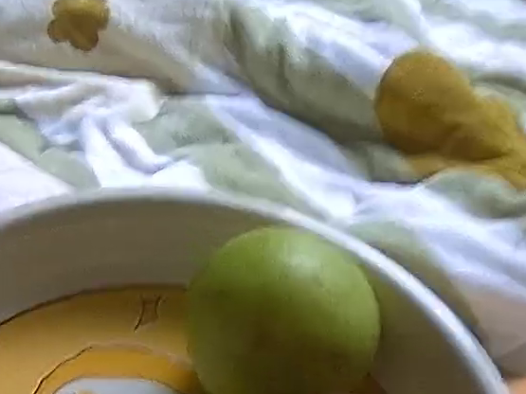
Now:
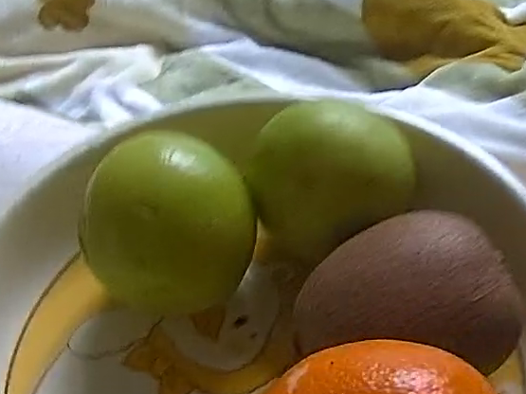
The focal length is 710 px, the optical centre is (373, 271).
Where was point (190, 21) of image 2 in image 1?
[199, 67]
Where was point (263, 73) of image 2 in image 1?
[260, 138]
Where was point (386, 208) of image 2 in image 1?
[325, 374]
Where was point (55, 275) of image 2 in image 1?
out of view
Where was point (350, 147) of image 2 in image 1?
[296, 294]
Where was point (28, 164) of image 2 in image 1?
out of view
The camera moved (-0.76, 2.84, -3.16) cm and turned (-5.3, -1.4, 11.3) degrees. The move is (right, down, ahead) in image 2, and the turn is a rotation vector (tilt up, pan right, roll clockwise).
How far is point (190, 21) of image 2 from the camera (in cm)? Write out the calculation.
Same point in image 1: (199, 67)
Lens distortion: too large to triangulate
Estimated depth ≈ 59.8 cm
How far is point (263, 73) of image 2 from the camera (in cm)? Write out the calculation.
Same point in image 1: (260, 138)
Lens distortion: too large to triangulate
Estimated depth ≈ 58.0 cm
